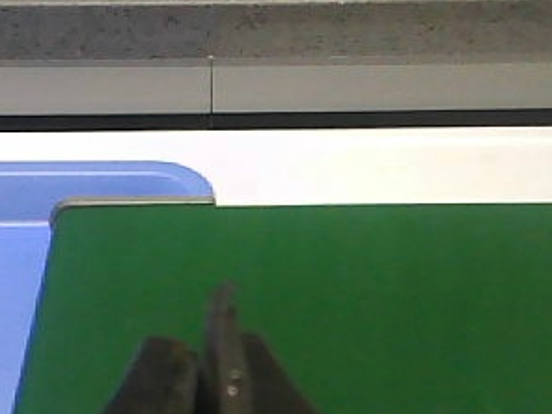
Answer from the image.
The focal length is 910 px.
camera range to the spot at pixel [485, 282] - 40.7 centimetres.
the spot at pixel [409, 129] vs the spot at pixel [129, 323] nearer camera - The spot at pixel [129, 323].
which nearer the spot at pixel [75, 94] or the spot at pixel [502, 323] - The spot at pixel [502, 323].
the spot at pixel [166, 99] depth estimate - 61.4 centimetres.
d(the spot at pixel [75, 94], the spot at pixel [166, 99]) - 6.2 centimetres.
depth reading for the spot at pixel [364, 140] - 61.7 centimetres.
